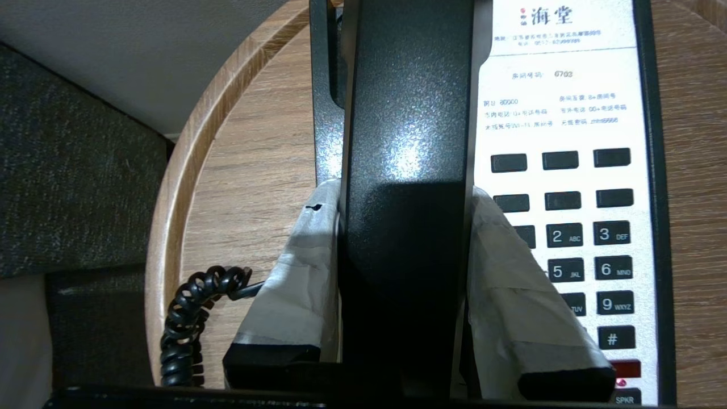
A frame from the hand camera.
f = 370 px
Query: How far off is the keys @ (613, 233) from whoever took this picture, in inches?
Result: That's 6.1 in.
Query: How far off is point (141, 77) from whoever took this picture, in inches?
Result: That's 21.6 in.
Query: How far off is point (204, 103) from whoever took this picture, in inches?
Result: That's 8.4 in.
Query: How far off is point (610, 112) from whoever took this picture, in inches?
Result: That's 6.1 in.
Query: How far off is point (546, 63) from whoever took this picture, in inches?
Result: That's 6.2 in.
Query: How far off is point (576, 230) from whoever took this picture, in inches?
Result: That's 6.1 in.
